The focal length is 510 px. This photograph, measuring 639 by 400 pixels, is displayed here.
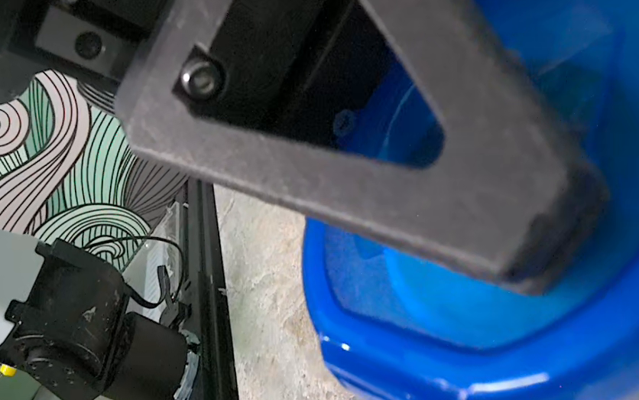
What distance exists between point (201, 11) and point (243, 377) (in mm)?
319

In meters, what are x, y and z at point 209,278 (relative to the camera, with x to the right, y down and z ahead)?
(-0.108, 0.070, 0.498)

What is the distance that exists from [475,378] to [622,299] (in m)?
0.021

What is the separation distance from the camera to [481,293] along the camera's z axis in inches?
3.18

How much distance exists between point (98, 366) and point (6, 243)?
104 mm

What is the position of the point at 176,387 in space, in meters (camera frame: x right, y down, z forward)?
(-0.112, 0.135, 0.400)

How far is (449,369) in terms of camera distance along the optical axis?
0.079 metres

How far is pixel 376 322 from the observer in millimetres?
93

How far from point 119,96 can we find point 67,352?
11.37 inches

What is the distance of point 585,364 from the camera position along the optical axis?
0.225ft

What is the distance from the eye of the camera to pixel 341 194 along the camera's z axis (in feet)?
0.270

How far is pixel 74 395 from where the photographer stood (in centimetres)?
36.6

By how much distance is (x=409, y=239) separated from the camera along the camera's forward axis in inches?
3.00

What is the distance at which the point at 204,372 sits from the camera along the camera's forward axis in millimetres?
407

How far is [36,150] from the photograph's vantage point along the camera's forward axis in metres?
0.619

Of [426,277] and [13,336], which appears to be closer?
[426,277]

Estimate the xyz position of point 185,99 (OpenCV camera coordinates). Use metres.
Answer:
(-0.028, -0.019, 0.103)

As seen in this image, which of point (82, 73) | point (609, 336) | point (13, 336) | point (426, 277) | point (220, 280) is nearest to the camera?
point (609, 336)

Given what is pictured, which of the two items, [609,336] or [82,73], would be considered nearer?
[609,336]

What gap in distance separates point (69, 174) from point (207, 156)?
0.629 metres

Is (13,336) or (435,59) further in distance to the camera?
(13,336)

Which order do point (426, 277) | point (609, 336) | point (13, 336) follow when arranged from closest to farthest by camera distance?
point (609, 336) → point (426, 277) → point (13, 336)

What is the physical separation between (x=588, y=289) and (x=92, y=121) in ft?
2.120
